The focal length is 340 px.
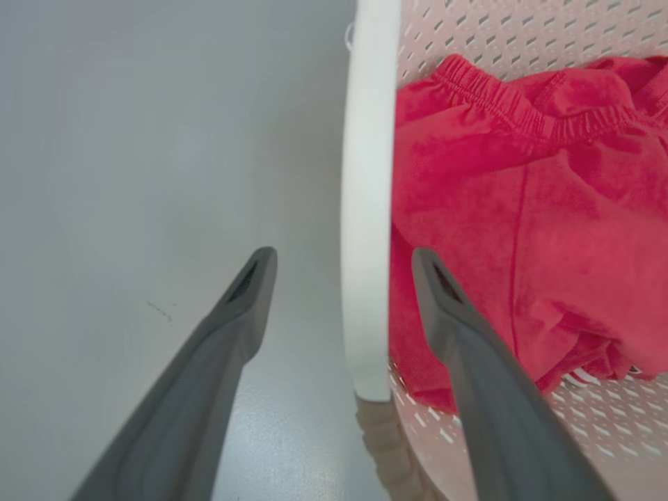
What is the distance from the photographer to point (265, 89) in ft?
0.685

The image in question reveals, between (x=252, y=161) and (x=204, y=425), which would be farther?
(x=252, y=161)

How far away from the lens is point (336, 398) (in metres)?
0.230

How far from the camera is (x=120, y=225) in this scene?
209 mm

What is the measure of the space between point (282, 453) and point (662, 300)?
225 millimetres

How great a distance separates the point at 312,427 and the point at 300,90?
222 millimetres

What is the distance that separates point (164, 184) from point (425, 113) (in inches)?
6.26

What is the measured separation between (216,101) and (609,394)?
0.912 ft

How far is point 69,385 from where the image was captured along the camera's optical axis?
0.214 metres

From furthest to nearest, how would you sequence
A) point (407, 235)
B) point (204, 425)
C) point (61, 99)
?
point (61, 99)
point (407, 235)
point (204, 425)

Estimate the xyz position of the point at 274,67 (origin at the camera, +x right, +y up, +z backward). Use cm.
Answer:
(-3.7, 11.5, -20.8)

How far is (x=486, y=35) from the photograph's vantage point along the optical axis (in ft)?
0.521

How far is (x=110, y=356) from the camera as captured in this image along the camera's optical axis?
21.6cm

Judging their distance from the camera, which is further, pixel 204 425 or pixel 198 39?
pixel 198 39

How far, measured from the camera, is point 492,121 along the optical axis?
6.16 inches

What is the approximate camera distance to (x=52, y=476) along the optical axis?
0.217m

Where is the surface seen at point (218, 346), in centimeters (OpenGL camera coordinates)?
(-2.5, -2.1, -7.3)

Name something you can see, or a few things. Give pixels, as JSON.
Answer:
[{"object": "white handle", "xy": [365, 173]}]
